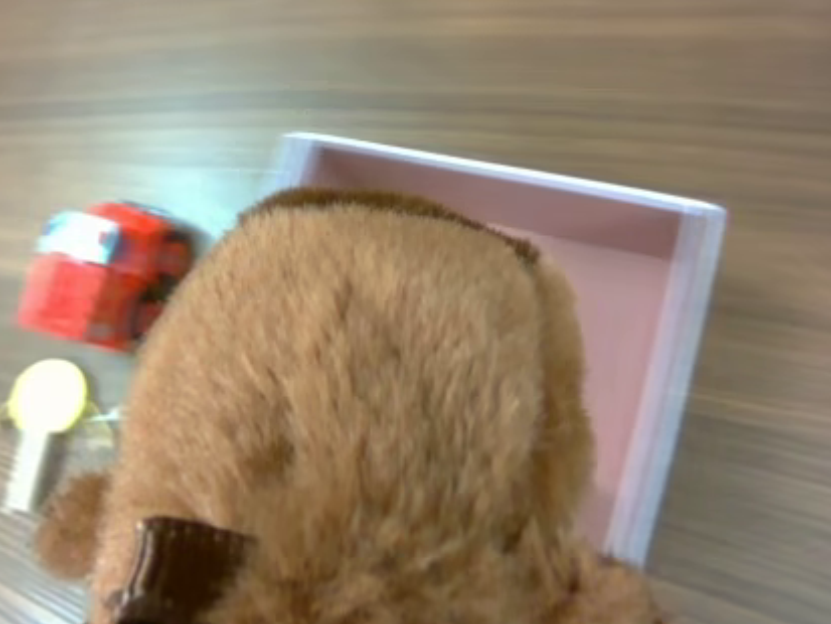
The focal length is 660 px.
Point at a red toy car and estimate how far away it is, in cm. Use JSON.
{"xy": [113, 262], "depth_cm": 39.3}
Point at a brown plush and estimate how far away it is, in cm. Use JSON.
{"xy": [355, 425], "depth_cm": 8.4}
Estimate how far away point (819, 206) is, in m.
0.327
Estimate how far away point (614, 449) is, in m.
0.332
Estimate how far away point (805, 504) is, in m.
0.301
